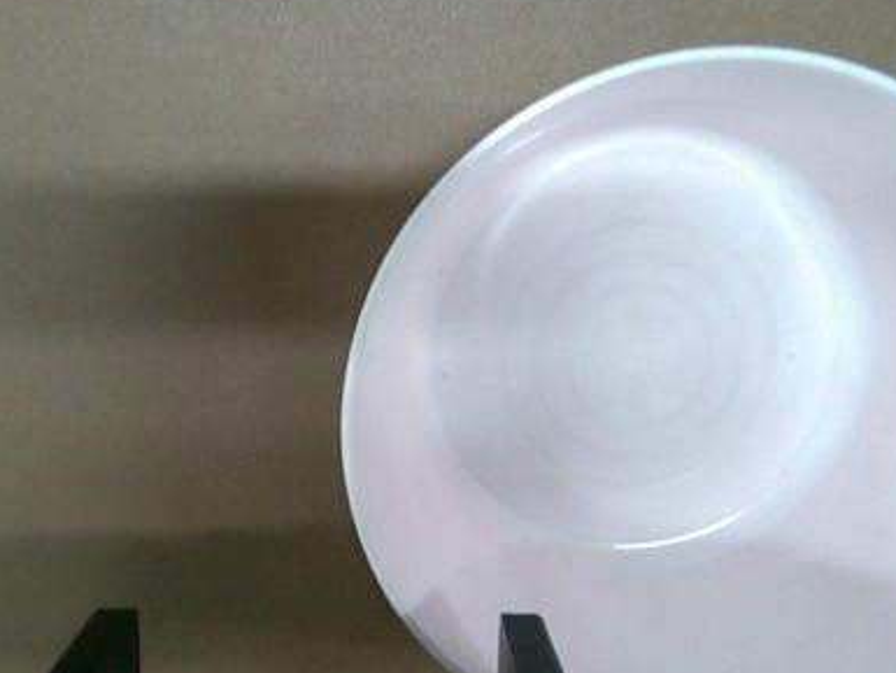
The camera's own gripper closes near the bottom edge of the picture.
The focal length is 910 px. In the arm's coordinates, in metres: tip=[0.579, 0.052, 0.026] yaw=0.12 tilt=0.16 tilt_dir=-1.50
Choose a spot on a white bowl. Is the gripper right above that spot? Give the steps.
White bowl: at (717, 359)
Where the gripper would land: (329, 554)
Offset right in the image: about 0.082 m
Offset up in the image: about 0.044 m
Image right, in the arm's axes = (cos(yaw), sin(yaw)) = (cos(0.12), sin(0.12)) = (0.993, 0.120)
Image up, in the arm's axes = (-sin(yaw), cos(yaw)) = (-0.120, 0.993)
Move = offset right * image right + offset up * image up = 0.082 * (0.993, 0.120) + 0.044 * (-0.120, 0.993) = (0.076, 0.054) m
Target = tip + move = (0.579, 0.052) + (0.076, 0.054) = (0.655, 0.106) m
Distance to move = sqrt(0.076^2 + 0.054^2) = 0.093 m
Lined up (within 0.02 m)? 0.093 >= 0.02, so no
